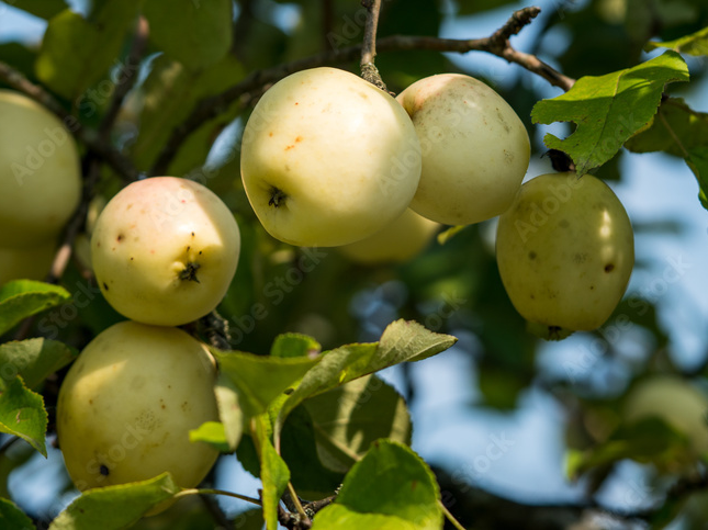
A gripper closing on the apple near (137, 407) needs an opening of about 0.062 metres.
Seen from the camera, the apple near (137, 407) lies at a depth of 0.470 metres.
